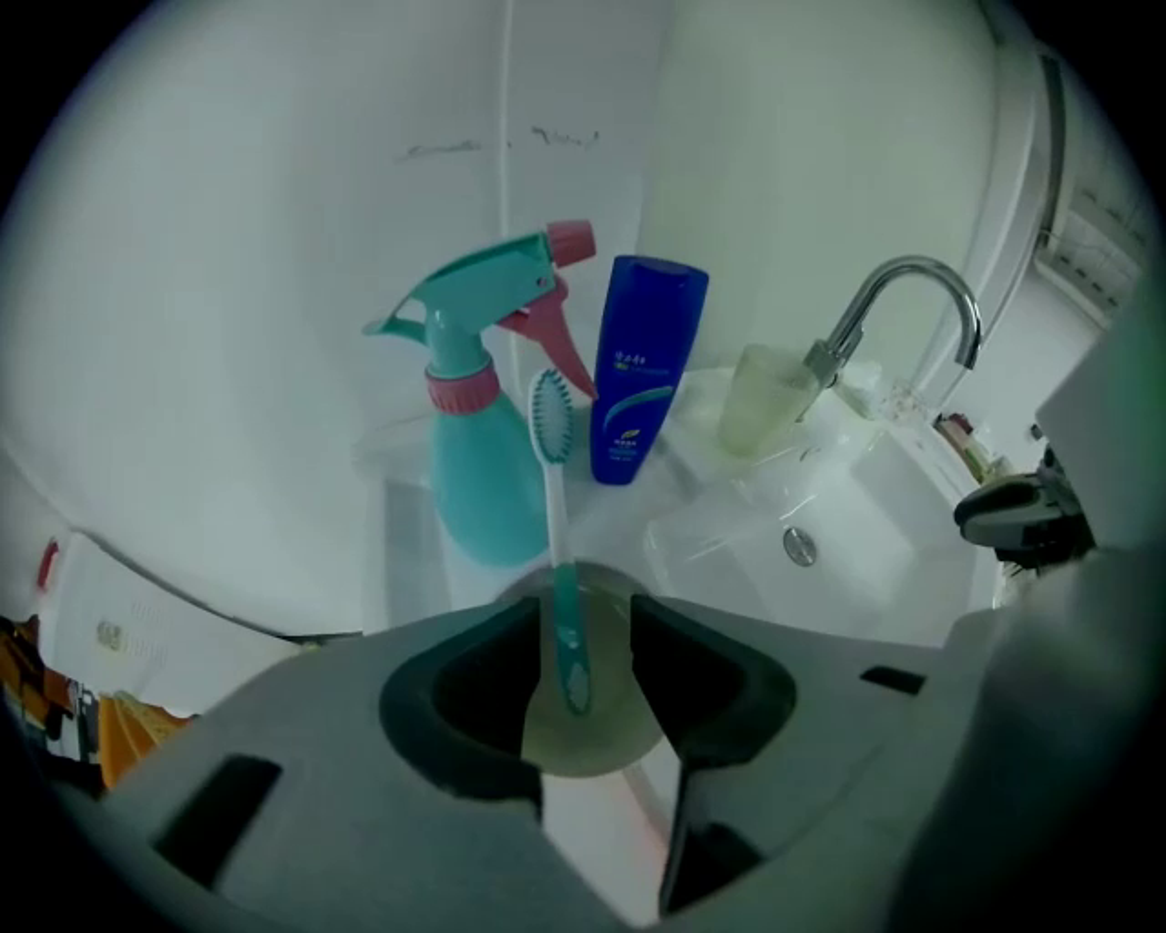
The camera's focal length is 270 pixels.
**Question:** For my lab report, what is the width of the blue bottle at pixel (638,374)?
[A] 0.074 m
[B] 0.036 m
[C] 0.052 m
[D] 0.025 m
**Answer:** C

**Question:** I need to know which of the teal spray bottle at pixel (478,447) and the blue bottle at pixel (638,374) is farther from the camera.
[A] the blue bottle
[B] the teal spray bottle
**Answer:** A

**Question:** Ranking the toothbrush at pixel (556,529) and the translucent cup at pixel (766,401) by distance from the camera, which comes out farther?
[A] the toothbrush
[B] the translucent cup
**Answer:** B

